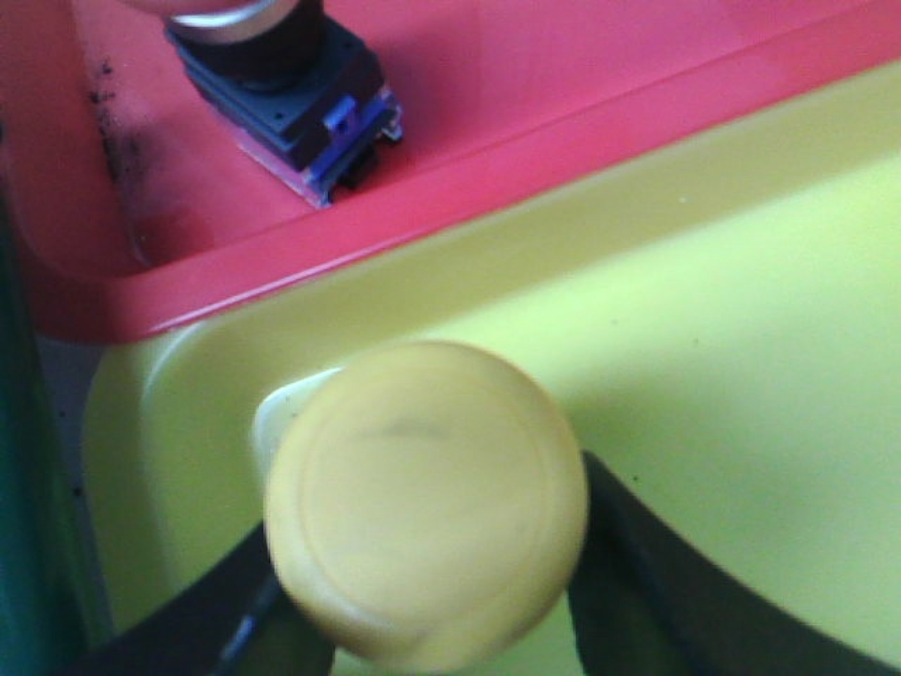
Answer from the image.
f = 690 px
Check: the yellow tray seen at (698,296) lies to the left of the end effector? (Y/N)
N
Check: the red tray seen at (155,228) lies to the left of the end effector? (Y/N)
Y
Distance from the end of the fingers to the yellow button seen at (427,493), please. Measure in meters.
Estimated at 0.042 meters.
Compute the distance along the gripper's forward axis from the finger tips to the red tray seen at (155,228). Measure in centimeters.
I'd say 8.1 centimeters.
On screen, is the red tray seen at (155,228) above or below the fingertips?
In the photo, the red tray seen at (155,228) is above the fingertips.
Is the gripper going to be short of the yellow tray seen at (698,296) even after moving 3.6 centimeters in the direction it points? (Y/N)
Y
